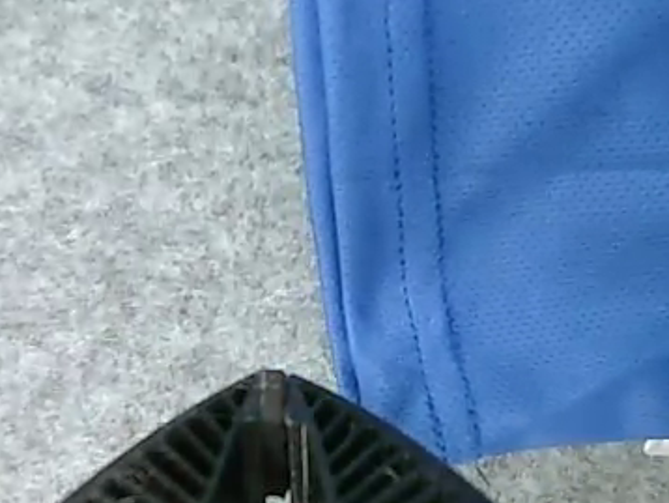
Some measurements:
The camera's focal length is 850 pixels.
**If I'm looking through this camera, how far away is point (232, 94)?**
The camera is 15.1 centimetres from point (232, 94).

**Depth comparison between point (640, 120) and point (150, 472): which is farther?**
The farther one is point (640, 120).

**If I'm looking through this camera, how far away is point (600, 19)?**
14.7 centimetres or so.

**Tell me the distance between point (406, 73) and point (311, 371).**
approx 5.9 centimetres

